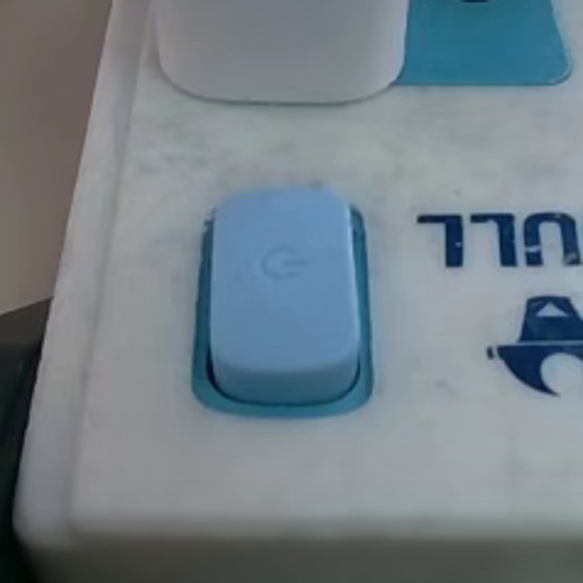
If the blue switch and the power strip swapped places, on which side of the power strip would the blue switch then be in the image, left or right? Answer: right
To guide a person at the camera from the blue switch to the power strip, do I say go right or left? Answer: right
